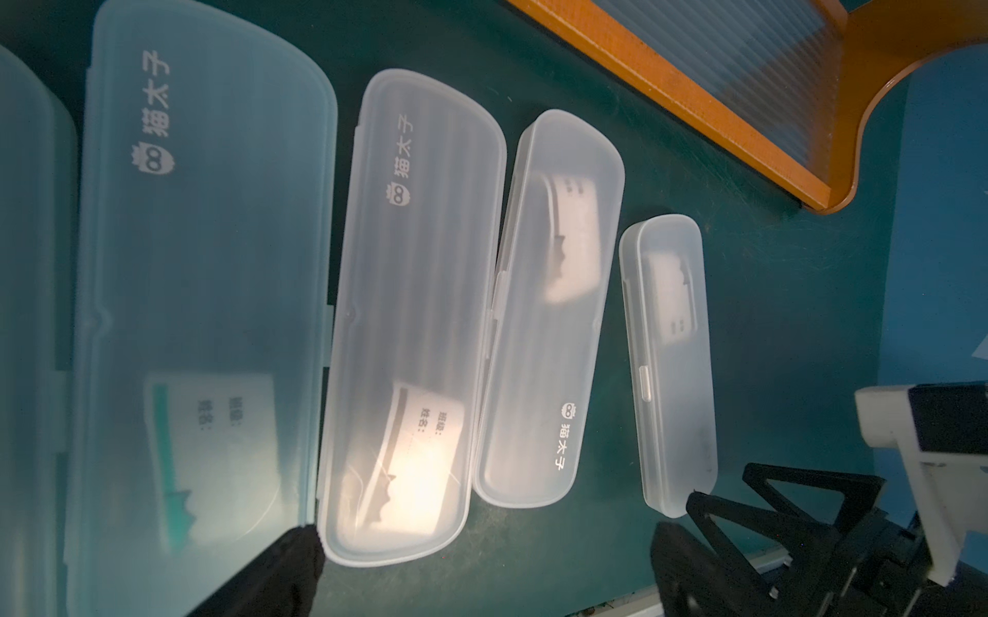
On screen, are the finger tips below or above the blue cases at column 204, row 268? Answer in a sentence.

The finger tips appear below the blue cases at column 204, row 268 in the picture.

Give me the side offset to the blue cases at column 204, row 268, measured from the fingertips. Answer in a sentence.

To line the gripper up with the blue cases at column 204, row 268, it needs to move 10.3 centimeters to the left.

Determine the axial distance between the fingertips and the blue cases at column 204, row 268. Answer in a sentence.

The along-axis distance from the fingertips to the blue cases at column 204, row 268 works out to 5.8 centimeters.

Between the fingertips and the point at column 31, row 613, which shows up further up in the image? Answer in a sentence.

In the image, the fingertips appear further up.

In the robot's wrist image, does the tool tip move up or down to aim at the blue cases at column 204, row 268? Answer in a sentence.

In image space, the end effector points at the blue cases at column 204, row 268 after moving up.

